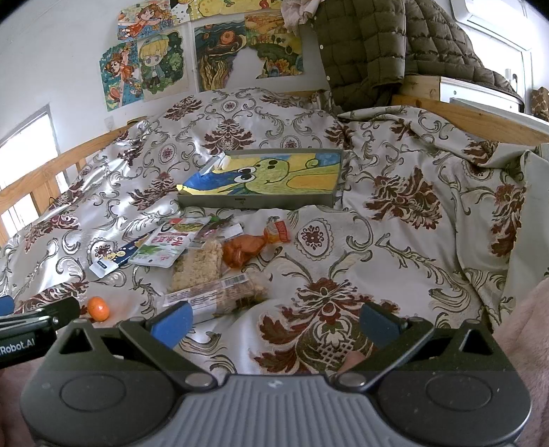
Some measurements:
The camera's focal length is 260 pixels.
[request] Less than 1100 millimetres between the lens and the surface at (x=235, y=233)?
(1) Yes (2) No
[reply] 1
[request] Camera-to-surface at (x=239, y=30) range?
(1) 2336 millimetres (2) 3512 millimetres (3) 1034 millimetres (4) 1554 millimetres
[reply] 3
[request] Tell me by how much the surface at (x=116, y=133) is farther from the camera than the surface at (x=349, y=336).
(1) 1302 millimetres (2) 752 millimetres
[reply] 2
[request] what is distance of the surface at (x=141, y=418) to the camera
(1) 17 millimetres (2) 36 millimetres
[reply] 2
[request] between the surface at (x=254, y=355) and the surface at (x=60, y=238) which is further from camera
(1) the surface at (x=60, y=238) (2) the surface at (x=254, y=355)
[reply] 1
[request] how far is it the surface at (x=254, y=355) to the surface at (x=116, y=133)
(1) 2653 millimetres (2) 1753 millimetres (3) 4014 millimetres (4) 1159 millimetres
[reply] 4
